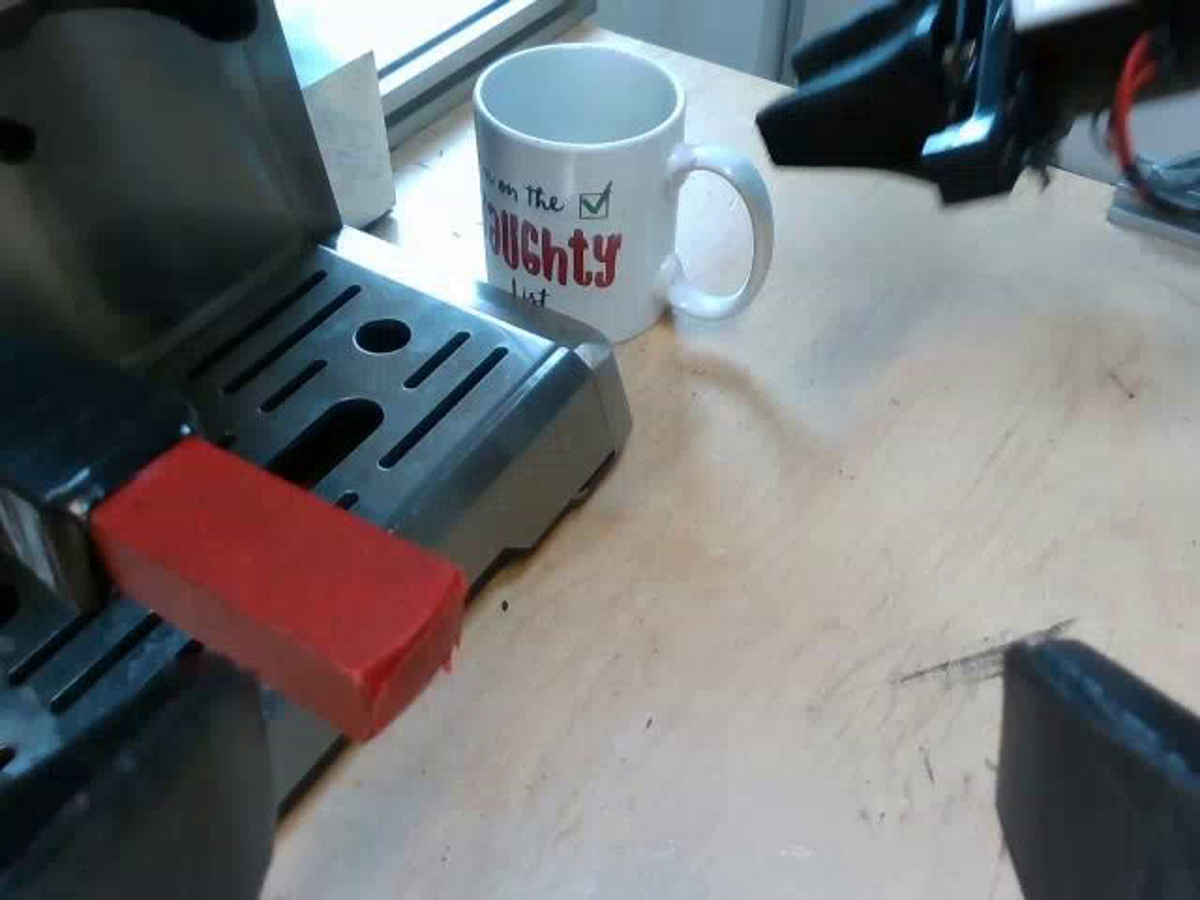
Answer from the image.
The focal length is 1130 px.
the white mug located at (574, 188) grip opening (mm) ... 109
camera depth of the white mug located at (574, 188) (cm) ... 41.7
